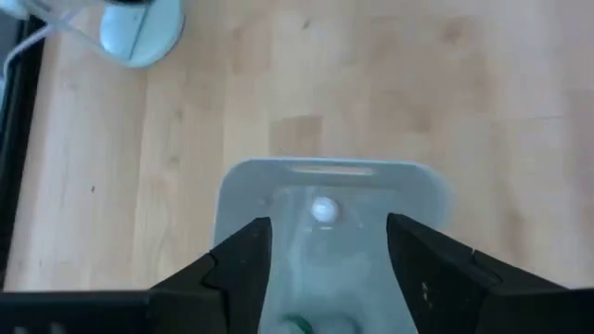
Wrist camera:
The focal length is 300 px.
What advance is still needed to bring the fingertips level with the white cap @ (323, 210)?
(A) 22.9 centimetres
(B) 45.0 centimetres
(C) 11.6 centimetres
C
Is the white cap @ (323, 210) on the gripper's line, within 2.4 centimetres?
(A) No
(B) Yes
A
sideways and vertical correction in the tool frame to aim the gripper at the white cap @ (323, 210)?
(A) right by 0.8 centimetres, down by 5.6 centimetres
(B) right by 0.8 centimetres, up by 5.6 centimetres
A
